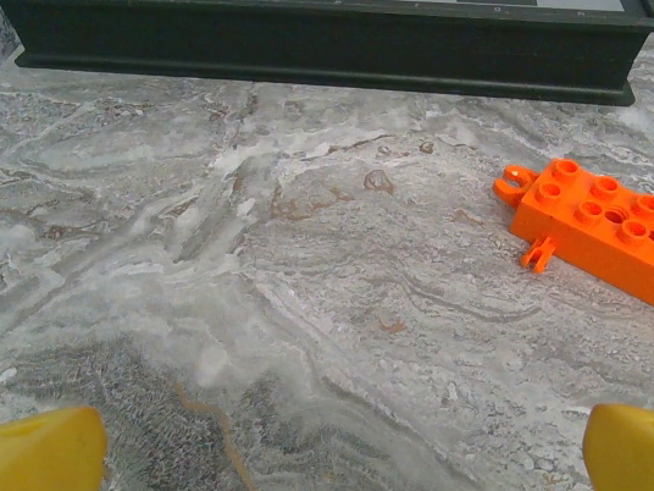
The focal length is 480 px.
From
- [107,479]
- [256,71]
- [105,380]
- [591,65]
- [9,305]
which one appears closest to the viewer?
[107,479]

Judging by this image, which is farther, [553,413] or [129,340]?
[129,340]

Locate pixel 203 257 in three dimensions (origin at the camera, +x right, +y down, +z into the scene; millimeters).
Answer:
(-51, 5, 199)

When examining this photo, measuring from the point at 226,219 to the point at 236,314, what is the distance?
49mm

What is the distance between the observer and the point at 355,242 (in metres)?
0.20

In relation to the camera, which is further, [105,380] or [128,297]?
[128,297]

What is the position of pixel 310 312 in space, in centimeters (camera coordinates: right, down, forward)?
(-0.6, 2.5, 18.0)

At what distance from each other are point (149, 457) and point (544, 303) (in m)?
0.15

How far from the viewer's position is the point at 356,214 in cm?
21.0

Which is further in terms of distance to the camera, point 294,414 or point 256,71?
point 256,71

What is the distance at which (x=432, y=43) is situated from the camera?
0.25 m

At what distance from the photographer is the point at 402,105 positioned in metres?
0.26

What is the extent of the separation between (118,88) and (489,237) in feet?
0.73

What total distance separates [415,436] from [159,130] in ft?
0.65

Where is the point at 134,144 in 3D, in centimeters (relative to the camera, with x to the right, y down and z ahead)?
(-9.8, -5.1, 24.6)

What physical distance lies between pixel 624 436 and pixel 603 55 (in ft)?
0.72

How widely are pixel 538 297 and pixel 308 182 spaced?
11.1 centimetres

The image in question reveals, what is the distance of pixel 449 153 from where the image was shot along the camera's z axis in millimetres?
232

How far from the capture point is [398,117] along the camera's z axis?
25.1 cm

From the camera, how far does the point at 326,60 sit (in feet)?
0.86

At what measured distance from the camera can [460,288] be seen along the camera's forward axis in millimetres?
184

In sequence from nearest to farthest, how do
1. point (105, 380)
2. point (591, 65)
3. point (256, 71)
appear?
1. point (105, 380)
2. point (591, 65)
3. point (256, 71)

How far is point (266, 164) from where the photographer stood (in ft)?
0.76
